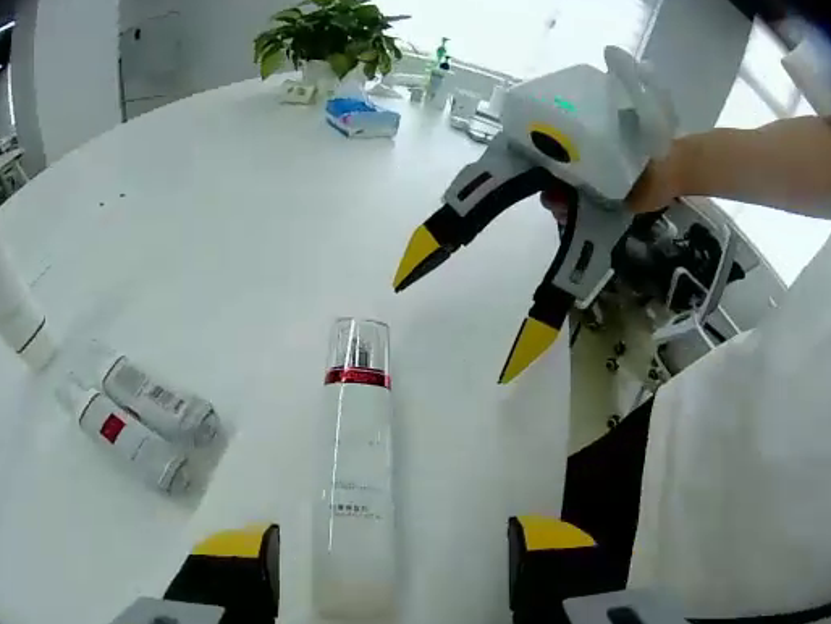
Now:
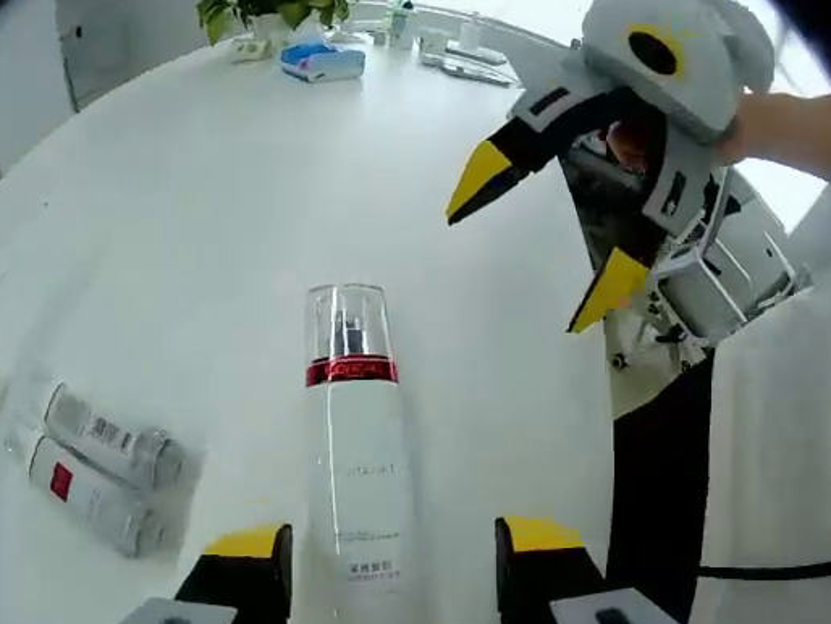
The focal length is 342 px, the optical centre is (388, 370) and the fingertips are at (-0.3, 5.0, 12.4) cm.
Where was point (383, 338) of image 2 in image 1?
[384, 360]
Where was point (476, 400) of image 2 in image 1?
[453, 413]
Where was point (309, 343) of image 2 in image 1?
[330, 355]
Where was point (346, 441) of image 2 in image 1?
[349, 428]
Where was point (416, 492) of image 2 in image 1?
[399, 478]
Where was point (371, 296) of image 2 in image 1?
[379, 330]
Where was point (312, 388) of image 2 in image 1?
[329, 386]
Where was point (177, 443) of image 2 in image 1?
[216, 415]
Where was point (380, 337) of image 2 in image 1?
[382, 359]
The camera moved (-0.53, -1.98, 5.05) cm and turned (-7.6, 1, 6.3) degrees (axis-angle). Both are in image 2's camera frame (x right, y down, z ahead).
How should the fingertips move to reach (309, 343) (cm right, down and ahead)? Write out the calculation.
Same point in image 1: (330, 355)
Lens distortion: small
Without the rotation = (330, 355) rotated by (7.6, -1, -6.3) degrees = (319, 316)
Shift in y = 316 - 343 = -27 px
Pixels from centre = 316 - 370 = -54 px
Depth = (focal length · move down - pixels from centre · move ahead) / shift = (342 · (-1.98) - (-54) · 5.05) / (-27) = (-677.16 - (-272.7)) / (-27) = -404.46 / (-27) = 15.0 cm
Right of the camera = (x - centre x) · depth / focal length = (309 - 388) · 15.0 / 342 = -3.5 cm
Down from the camera = (y - centre y) · depth / focal length = (343 - 370) · 15.0 / 342 = -1.2 cm
From the fingertips = (right, down, depth) - fingertips = (-3.5, -1.2, 15.0) - (-0.3, 5.0, 12.4) = (-3.2, -6.2, 2.6) cm
Would the fingertips close on that exact spot? no
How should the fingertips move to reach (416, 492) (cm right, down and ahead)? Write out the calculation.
Same point in image 1: (399, 478)
Lens distortion: small
Without the rotation = (399, 478) rotated by (7.6, -1, -6.3) degrees = (402, 428)
Shift in y = 428 - 492 = -64 px
Pixels from centre = 428 - 370 = 58 px
Depth = (focal length · move down - pixels from centre · move ahead) / shift = (342 · (-1.98) - 58 · 5.05) / (-64) = (-677.16 - 292.9) / (-64) = -970.06 / (-64) = 15.2 cm
Right of the camera ≈ 1.3 cm
Down from the camera ≈ 5.7 cm
From the fingertips = (right, down, depth) - fingertips = (1.3, 5.7, 15.2) - (-0.3, 5.0, 12.4) = (1.6, 0.7, 2.8) cm
Would the fingertips close on that exact spot? no
